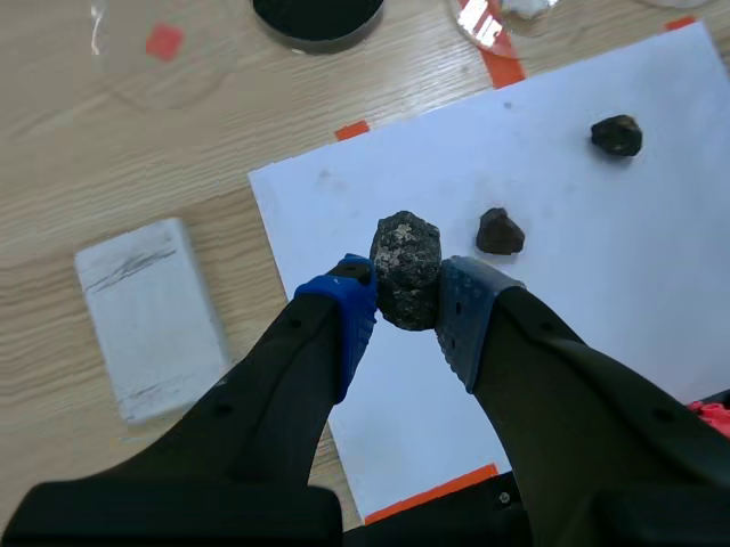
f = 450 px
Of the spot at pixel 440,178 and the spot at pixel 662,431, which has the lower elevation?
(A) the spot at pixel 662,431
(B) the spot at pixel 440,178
(B) the spot at pixel 440,178
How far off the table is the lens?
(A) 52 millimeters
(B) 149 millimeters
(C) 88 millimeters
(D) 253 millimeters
(D) 253 millimeters
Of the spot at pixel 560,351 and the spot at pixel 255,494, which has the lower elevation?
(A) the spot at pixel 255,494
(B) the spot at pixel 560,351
(B) the spot at pixel 560,351
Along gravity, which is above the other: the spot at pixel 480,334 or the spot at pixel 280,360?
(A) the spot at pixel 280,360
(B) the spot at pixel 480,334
(A) the spot at pixel 280,360
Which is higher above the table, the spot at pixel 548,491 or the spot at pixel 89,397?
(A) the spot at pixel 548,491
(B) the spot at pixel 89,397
(A) the spot at pixel 548,491
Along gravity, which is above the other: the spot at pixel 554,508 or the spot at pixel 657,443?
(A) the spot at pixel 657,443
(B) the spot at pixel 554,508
(A) the spot at pixel 657,443
